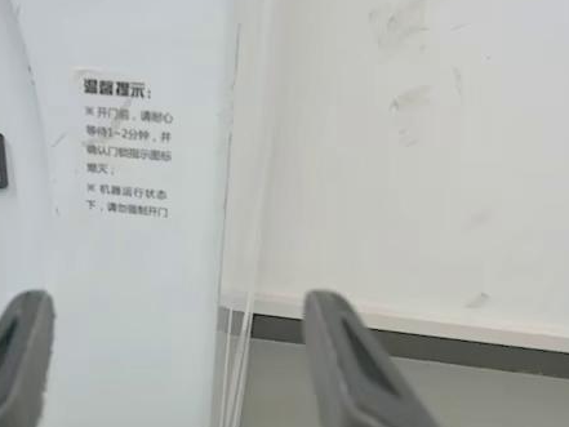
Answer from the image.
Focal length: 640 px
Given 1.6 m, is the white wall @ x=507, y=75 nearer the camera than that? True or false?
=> true
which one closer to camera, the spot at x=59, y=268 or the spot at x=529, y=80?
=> spot at x=59, y=268
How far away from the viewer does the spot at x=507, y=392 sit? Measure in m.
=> 0.902
